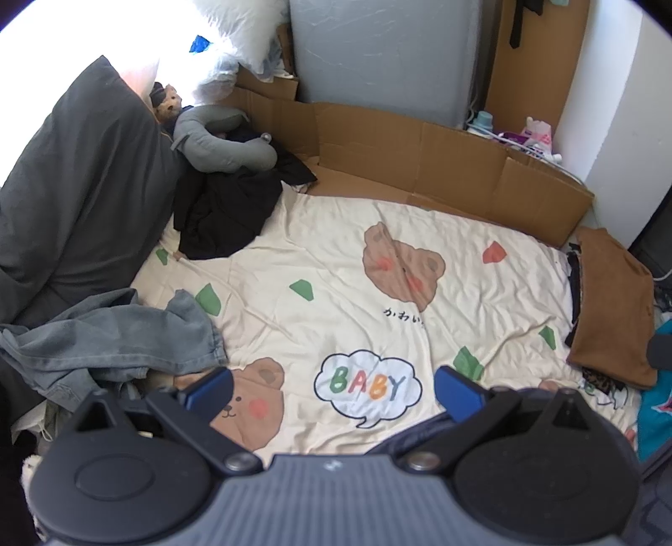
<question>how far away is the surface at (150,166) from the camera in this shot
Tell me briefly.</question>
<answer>57.0cm or so.</answer>
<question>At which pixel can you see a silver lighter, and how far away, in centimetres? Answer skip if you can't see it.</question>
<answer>skip</answer>
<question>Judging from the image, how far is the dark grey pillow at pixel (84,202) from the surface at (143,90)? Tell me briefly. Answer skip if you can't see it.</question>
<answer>About 33.4cm.</answer>
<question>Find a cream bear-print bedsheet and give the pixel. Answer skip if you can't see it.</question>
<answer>(336,261)</answer>
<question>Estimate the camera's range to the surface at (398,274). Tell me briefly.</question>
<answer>About 62.1cm.</answer>
